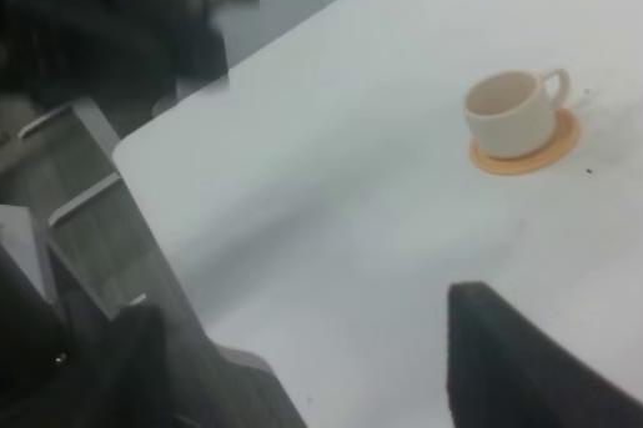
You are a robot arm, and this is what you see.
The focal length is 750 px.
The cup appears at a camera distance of 47 centimeters.
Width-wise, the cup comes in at 6 centimeters.
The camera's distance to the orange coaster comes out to 49 centimeters.
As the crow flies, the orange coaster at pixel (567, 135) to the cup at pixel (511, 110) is 5 centimeters.
